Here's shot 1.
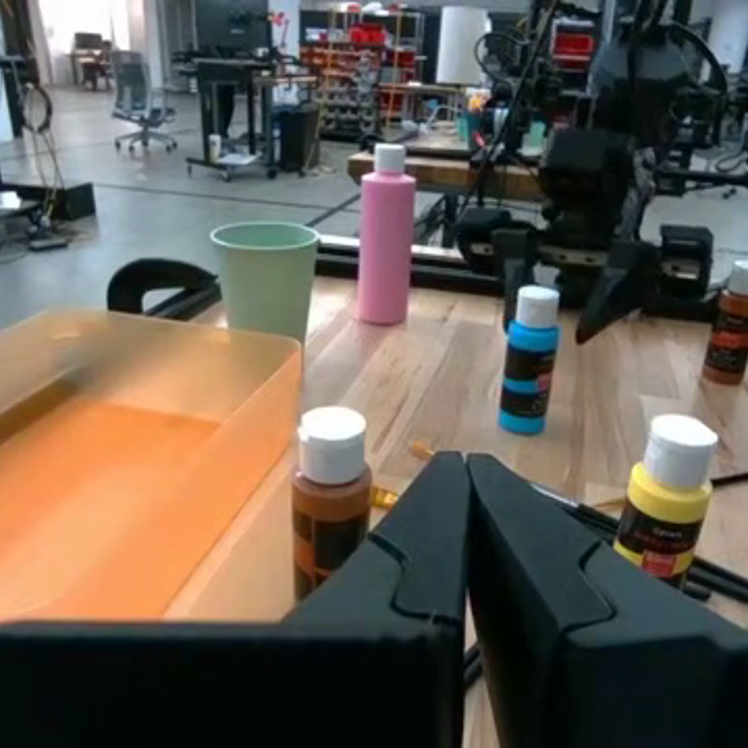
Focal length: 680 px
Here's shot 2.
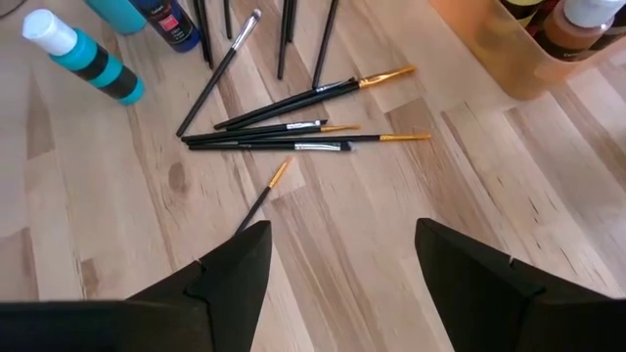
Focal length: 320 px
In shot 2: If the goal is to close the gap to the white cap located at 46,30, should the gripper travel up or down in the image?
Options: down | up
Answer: up
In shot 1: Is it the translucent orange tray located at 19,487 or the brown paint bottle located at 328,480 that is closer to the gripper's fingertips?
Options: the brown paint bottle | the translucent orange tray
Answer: the brown paint bottle
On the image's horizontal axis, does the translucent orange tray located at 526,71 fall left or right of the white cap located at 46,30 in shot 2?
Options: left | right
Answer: right
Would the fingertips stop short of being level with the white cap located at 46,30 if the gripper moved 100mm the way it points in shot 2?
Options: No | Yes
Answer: Yes
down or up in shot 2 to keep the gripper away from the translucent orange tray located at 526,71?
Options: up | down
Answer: down
